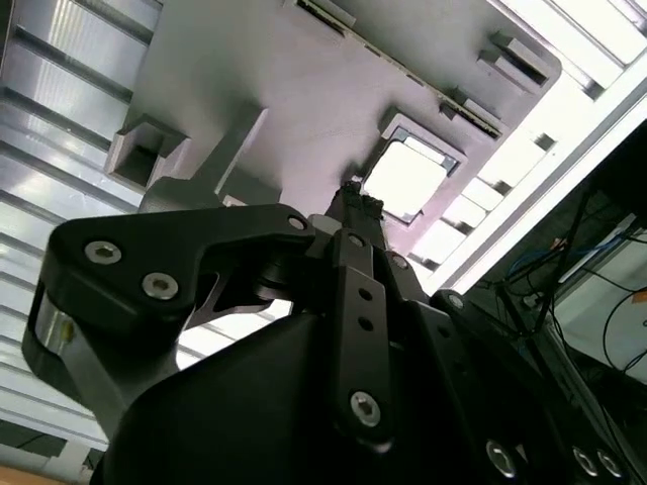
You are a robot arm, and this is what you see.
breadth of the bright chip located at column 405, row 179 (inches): 1.7
